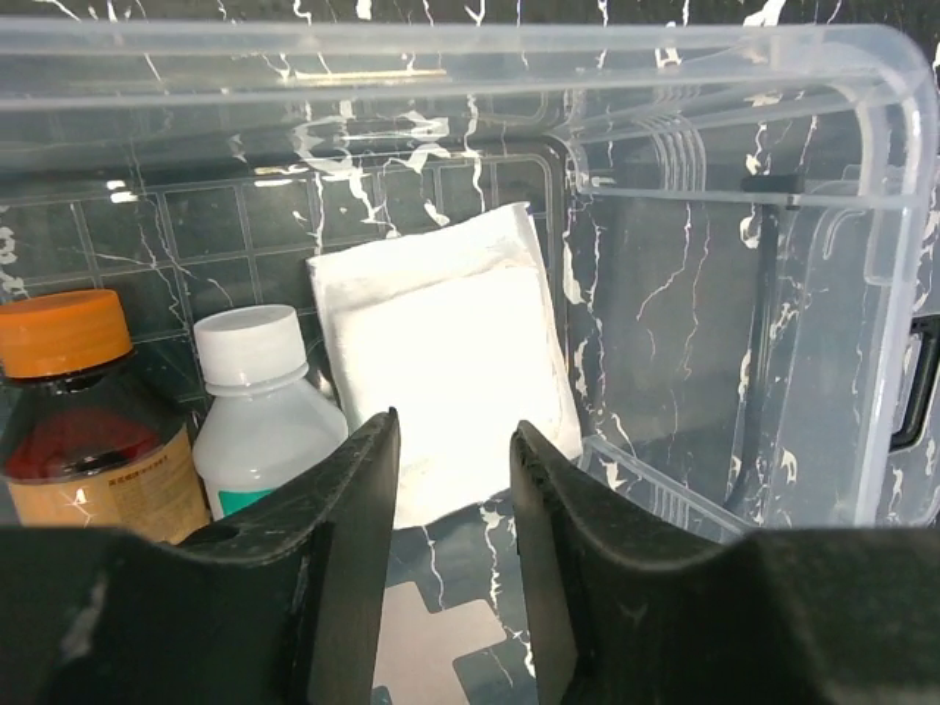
### Sweeping the white bottle @ (272, 426) closer to the orange bottle @ (93, 447): fingers go on which side of the white bottle @ (272, 426), left or right, in the camera view?
right

### Tap the white bottle @ (272, 426) on its left side, camera view. Does the white bottle @ (272, 426) end up closer or farther, relative to the orange bottle @ (93, 447)?
farther

